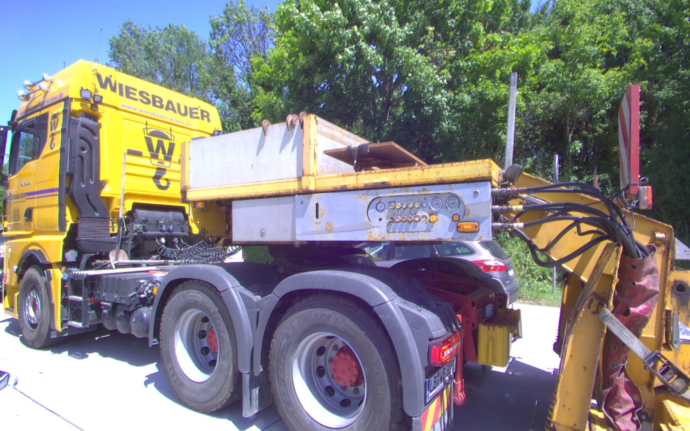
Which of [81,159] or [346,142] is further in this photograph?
[81,159]

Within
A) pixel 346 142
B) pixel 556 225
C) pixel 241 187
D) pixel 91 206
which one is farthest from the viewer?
pixel 91 206

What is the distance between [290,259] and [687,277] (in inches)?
105

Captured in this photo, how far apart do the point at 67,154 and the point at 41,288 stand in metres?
1.65

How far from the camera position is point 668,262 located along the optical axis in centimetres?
184

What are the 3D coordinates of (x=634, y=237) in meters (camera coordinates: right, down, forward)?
(1.35, 0.10, 1.72)

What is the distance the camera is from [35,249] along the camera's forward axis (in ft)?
16.0

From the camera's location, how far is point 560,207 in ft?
7.17

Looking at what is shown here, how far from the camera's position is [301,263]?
3.51 metres

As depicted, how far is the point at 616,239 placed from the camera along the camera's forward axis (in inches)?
80.1

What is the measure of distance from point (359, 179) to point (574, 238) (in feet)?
3.85

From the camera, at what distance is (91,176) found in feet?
15.4

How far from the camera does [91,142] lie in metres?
4.74

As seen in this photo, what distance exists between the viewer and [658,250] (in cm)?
196

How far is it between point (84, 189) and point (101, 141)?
66 centimetres

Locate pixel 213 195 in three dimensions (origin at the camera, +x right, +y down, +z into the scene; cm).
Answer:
(-102, -15, 289)

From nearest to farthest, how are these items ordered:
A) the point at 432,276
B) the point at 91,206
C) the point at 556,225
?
the point at 556,225, the point at 432,276, the point at 91,206

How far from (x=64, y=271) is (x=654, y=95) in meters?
5.69

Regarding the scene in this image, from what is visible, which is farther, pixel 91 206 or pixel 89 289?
pixel 91 206

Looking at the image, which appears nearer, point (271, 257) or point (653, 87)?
point (653, 87)

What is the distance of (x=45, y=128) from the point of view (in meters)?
4.89

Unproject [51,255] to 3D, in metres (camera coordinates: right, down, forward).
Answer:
(-3.60, 0.48, 4.57)

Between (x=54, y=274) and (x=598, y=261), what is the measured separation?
18.0ft
